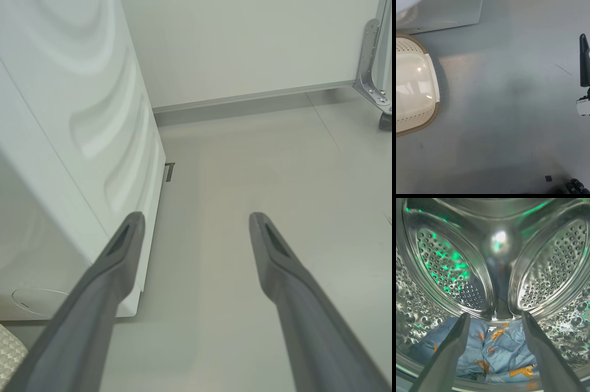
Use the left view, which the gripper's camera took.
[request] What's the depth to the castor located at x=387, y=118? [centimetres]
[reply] 74.7 centimetres
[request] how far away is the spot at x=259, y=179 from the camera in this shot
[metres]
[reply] 0.703 metres
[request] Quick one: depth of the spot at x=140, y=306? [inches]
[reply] 18.6 inches
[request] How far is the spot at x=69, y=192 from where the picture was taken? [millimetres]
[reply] 285 millimetres
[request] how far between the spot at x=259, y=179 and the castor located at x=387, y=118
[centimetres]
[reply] 39.5 centimetres
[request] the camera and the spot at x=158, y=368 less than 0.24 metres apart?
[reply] No
